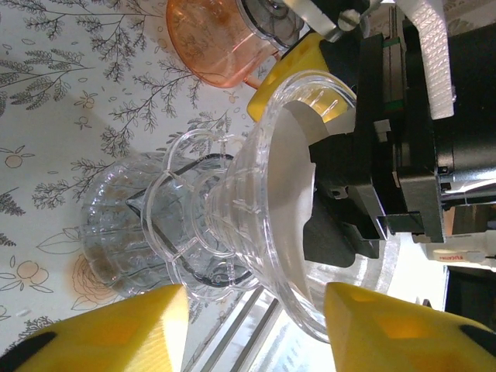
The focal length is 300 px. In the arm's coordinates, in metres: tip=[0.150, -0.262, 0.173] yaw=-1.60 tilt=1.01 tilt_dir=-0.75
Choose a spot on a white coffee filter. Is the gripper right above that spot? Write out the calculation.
White coffee filter: pixel (290, 179)
Spot straight below the gripper: (256, 296)
Gap right in the image: about 0.011 m
Gap up in the image: about 0.038 m
Image right, in the arm's axes = (cos(yaw), sin(yaw)) = (cos(-1.60), sin(-1.60)) = (-0.029, -1.000)
Image up, in the arm's axes = (-sin(yaw), cos(yaw)) = (1.000, -0.029)
Move = gap right * image right + gap up * image up = 0.011 * (-0.029, -1.000) + 0.038 * (1.000, -0.029) = (0.038, -0.012) m
New position = tip + move = (0.150, -0.262) + (0.038, -0.012) = (0.188, -0.274) m
Distance to move = sqrt(0.038^2 + (-0.012)^2) = 0.040 m
Lined up (within 0.02 m)? 0.040 >= 0.02, so no
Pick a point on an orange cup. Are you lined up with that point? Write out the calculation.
Orange cup: pixel (217, 43)
Spot straight below the gripper: (256, 296)
Gap right in the image: about 0.102 m (measured in the arm's xy plane; from this camera angle, the point appears left of the landing spot)
Gap up in the image: about 0.237 m
Image right, in the arm's axes = (cos(yaw), sin(yaw)) = (cos(-1.60), sin(-1.60)) = (-0.029, -1.000)
Image up, in the arm's axes = (-sin(yaw), cos(yaw)) = (1.000, -0.029)
Move = gap right * image right + gap up * image up = 0.102 * (-0.029, -1.000) + 0.237 * (1.000, -0.029) = (0.234, -0.109) m
New position = tip + move = (0.150, -0.262) + (0.234, -0.109) = (0.384, -0.371) m
Distance to move = sqrt(0.234^2 + (-0.109)^2) = 0.258 m
Lined up (within 0.02 m)? 0.258 >= 0.02, so no
